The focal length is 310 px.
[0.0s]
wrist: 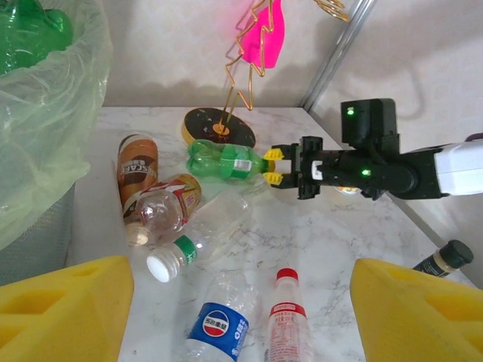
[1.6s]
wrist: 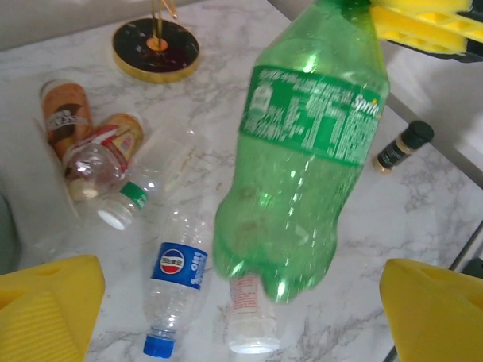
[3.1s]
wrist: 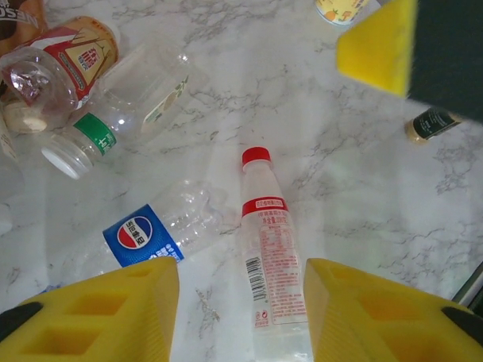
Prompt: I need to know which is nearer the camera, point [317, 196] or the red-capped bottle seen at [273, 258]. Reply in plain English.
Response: Of point [317, 196] and the red-capped bottle seen at [273, 258], nearest the camera position is the red-capped bottle seen at [273, 258].

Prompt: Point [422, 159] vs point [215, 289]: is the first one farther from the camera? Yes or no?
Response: Yes.

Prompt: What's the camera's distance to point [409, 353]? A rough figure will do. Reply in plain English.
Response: Measured from the camera, point [409, 353] is 61 mm away.

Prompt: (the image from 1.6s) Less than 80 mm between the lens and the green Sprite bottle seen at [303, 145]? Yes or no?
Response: No.

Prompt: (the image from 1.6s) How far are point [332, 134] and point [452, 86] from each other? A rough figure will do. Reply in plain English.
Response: The vector from point [332, 134] to point [452, 86] has a length of 621 mm.

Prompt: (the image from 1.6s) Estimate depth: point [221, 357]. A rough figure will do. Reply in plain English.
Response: The camera is separated from point [221, 357] by 350 mm.

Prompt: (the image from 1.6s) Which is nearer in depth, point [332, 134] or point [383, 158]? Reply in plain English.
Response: Between point [383, 158] and point [332, 134], the nearer to the camera turns out to be point [332, 134].

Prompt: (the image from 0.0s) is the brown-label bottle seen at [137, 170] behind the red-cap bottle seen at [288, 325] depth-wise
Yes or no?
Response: Yes.

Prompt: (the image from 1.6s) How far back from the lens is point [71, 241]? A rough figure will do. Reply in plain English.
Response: The camera sees point [71, 241] at a depth of 342 mm.

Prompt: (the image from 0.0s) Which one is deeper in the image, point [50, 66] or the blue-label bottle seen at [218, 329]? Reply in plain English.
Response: Out of the blue-label bottle seen at [218, 329] and point [50, 66], the one further from the camera is the blue-label bottle seen at [218, 329].

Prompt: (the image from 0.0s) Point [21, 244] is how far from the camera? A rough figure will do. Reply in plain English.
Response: The estimated depth of point [21, 244] from the camera is 216 mm.

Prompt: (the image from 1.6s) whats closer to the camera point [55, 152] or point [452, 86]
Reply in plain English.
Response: Out of point [55, 152] and point [452, 86], closest to the camera is point [55, 152].

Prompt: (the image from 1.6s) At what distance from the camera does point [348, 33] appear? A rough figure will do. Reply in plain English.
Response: From the lens, point [348, 33] is about 127 mm away.

